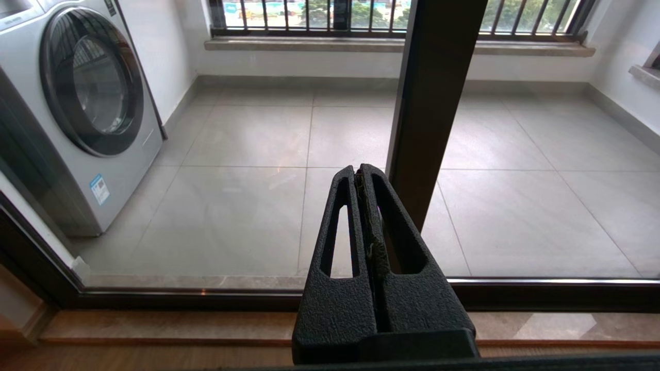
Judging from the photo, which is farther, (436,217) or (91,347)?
(436,217)

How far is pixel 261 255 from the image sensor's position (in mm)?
1206

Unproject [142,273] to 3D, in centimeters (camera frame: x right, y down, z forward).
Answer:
(-63.8, 30.2, 114.6)

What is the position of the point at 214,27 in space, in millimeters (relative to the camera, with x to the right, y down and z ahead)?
(-688, -963, 2018)

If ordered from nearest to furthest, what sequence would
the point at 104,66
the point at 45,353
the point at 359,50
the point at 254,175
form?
1. the point at 45,353
2. the point at 104,66
3. the point at 254,175
4. the point at 359,50

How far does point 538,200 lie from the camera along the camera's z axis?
1397mm

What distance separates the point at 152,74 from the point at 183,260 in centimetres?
92.9

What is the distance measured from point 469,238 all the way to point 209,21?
1856 mm

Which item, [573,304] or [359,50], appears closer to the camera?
[573,304]

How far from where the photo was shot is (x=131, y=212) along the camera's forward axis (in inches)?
53.11

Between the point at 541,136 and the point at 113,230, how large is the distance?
2.026 metres

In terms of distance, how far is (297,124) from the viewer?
181.2 cm

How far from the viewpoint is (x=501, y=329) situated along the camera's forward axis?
1.041 meters

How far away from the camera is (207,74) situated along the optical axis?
2.099m

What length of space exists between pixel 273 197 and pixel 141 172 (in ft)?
1.901

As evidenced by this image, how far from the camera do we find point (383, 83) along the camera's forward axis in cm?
209.3

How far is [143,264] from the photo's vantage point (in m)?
1.173
